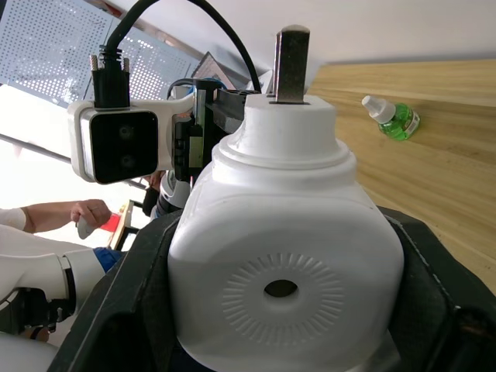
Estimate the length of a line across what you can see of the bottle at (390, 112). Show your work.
Real span ≈ 4.2 cm
Edge pixels: (379, 127), (398, 103)
Apparent span = √((398 − 379)² + (127 − 103)²) = 31 px
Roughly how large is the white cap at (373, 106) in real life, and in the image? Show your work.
Real span ≈ 4.9 cm
Edge pixels: (361, 101), (393, 116)
Apparent span = √((393 − 361)² + (116 − 101)²) = 35 px
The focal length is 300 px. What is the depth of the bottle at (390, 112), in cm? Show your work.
Depth = focal length × real span ÷ apparent span = 300 × 4.2 ÷ 31 = 40.6 cm
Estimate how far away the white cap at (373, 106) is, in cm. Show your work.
Depth = focal length × real span ÷ apparent span = 300 × 4.9 ÷ 35 = 42.0 cm
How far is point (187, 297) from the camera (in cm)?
7.2
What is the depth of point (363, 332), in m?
0.076
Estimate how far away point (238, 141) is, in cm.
7.5
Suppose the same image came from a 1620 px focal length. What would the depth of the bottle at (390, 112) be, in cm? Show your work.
Depth = focal length × real span ÷ apparent span = 1620 × 4.2 ÷ 31 = 219.5 cm
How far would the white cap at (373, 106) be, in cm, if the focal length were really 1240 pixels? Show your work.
Depth = focal length × real span ÷ apparent span = 1240 × 4.9 ÷ 35 = 173.6 cm
